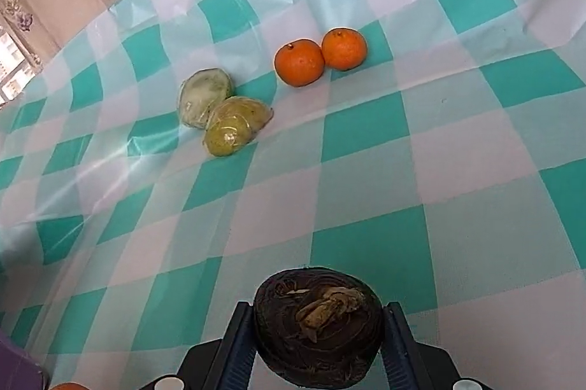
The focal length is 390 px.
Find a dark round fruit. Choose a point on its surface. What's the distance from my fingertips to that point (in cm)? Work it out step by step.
Where the fingertips would meet: at (321, 325), depth ≈ 12.9 cm
Dark round fruit: at (316, 317), depth ≈ 10.9 cm
Ahead = object depth − fingertip depth = 10.9 − 12.9 = -2.0 cm
Right of the fingertips ≈ -0.2 cm
Down from the fingertips ≈ -0.8 cm
Straight-line distance = √(ahead² + right² + down²) = √((-2.0)² + (-0.2)² + (-0.8)²) = 2.2 cm
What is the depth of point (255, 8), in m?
0.360
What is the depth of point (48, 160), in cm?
38.1
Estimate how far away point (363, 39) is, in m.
0.305
